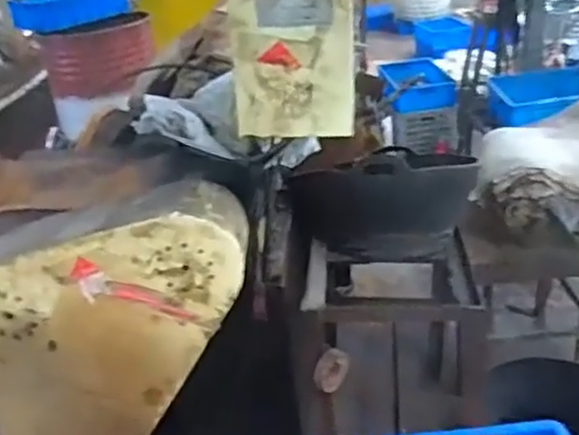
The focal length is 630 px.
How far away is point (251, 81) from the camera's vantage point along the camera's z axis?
1.064m

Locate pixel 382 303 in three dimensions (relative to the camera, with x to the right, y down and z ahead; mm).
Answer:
(281, 257, 1952)

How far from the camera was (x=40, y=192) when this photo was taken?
4.994ft

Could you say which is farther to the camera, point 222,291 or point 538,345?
point 538,345

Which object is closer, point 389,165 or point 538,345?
point 389,165

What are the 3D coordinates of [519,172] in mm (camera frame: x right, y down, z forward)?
(606, -120, 1675)

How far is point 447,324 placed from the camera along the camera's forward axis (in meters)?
1.964

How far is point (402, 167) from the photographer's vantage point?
162.1cm

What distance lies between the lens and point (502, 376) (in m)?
1.655

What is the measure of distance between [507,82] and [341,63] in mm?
1519

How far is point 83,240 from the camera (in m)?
1.192

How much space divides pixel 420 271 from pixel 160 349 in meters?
1.528

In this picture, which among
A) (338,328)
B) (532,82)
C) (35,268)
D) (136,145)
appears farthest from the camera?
(532,82)

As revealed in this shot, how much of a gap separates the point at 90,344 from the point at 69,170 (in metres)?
0.450

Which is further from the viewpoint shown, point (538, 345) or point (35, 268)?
point (538, 345)

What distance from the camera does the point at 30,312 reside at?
126.0 centimetres

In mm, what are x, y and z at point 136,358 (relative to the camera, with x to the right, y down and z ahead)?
(-317, 291, 1338)

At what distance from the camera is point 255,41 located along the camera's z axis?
3.371ft

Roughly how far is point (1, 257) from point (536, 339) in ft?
4.703

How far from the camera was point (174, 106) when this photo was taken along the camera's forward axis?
4.589 ft

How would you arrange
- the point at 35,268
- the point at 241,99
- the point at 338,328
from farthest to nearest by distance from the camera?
the point at 338,328, the point at 35,268, the point at 241,99

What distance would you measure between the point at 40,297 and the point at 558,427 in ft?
3.059

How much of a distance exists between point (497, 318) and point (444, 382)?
481 mm
